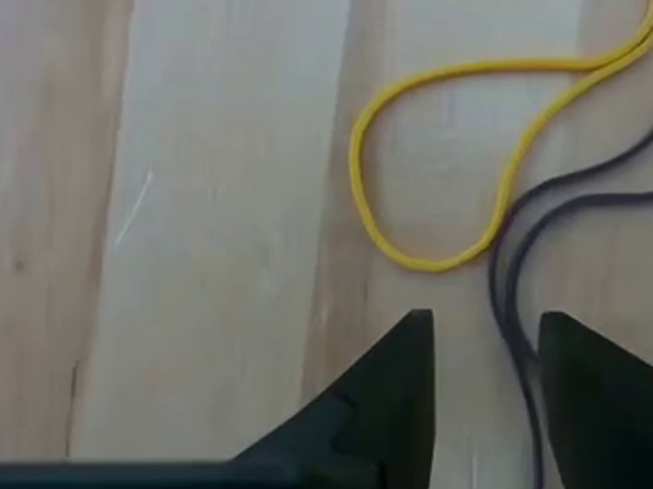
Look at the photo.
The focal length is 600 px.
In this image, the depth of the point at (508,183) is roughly 0.116 metres.
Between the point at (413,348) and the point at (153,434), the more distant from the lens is the point at (153,434).
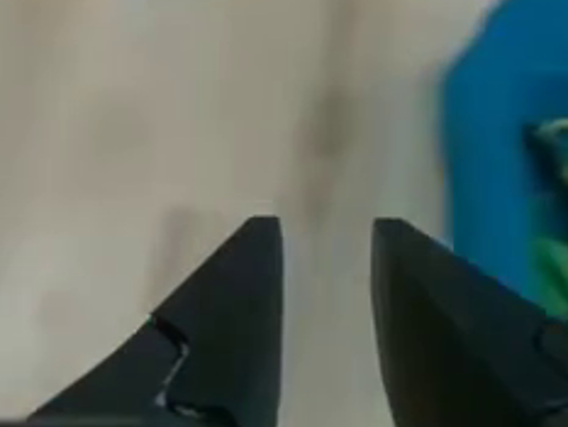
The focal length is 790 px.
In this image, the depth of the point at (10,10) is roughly 0.301 metres.
